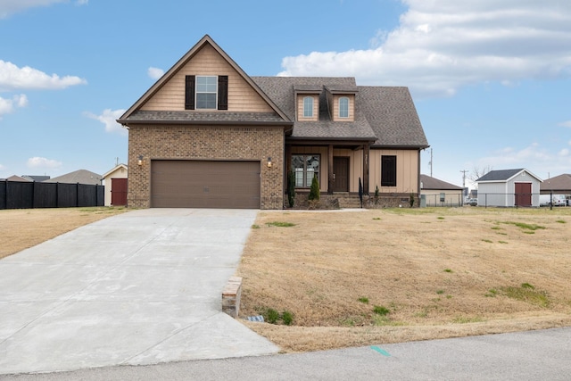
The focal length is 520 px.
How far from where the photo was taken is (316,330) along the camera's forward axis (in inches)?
313

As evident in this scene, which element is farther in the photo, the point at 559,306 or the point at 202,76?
the point at 202,76

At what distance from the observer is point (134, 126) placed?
2309cm

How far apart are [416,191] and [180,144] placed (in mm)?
14499

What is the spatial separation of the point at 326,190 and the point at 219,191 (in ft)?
25.0

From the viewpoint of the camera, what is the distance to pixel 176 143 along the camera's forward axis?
912 inches

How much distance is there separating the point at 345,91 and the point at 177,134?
421 inches

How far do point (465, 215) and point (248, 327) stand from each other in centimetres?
1809

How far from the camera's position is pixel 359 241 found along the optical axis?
51.8ft

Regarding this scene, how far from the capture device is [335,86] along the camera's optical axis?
30.6 metres

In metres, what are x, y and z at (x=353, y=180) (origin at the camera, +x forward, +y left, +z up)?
(29.52, -3.89, 0.56)

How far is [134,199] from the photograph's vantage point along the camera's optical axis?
23062 mm

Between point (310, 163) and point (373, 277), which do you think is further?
point (310, 163)

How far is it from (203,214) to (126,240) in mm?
5741

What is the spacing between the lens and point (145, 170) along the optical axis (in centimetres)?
2309

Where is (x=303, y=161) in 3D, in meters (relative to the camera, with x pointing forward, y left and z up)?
(29.30, -1.03, 1.62)

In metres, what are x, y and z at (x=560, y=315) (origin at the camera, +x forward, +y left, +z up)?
(9.87, -5.24, -2.38)

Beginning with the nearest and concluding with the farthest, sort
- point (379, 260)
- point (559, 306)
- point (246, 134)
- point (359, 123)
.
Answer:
point (559, 306)
point (379, 260)
point (246, 134)
point (359, 123)

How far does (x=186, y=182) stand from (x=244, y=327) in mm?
16258

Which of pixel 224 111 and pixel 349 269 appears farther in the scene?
pixel 224 111

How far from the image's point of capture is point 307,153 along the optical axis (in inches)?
1152

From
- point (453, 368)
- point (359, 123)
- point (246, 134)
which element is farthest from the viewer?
point (359, 123)

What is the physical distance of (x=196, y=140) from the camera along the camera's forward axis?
2316 cm
